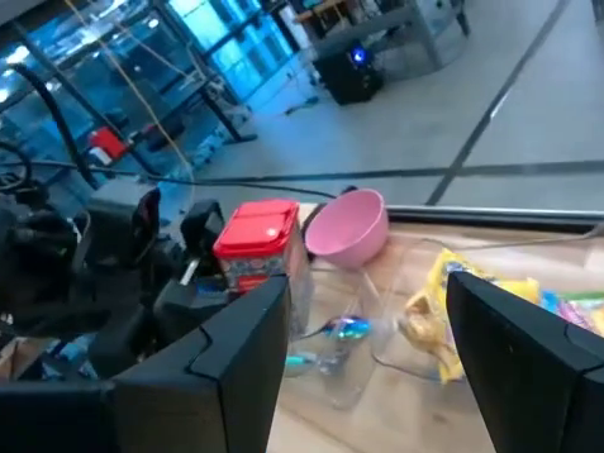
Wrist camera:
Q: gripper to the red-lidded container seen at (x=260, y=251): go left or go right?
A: left
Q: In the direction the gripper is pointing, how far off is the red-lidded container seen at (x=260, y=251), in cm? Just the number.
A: 14.1
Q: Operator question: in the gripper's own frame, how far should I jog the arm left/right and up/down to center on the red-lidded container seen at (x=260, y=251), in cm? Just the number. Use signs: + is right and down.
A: -6.0, 4.9
